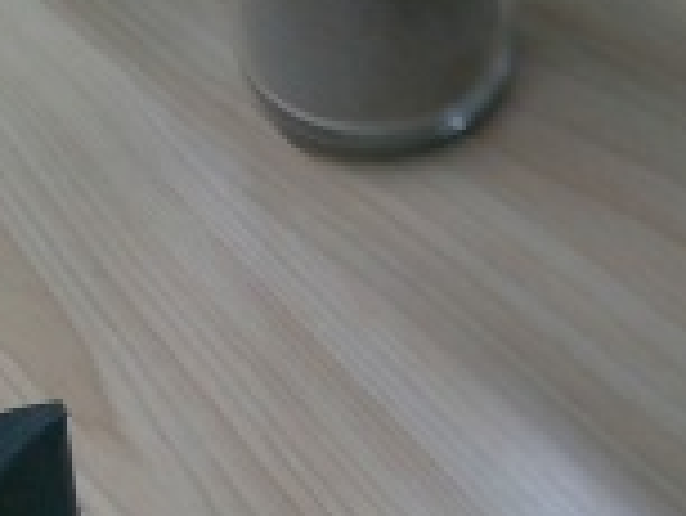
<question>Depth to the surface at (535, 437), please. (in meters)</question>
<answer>Around 0.158 meters.</answer>
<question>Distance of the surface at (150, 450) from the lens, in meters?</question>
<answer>Around 0.163 meters.</answer>
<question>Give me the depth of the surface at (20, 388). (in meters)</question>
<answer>Around 0.174 meters.</answer>
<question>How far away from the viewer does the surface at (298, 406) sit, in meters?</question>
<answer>Around 0.166 meters.</answer>
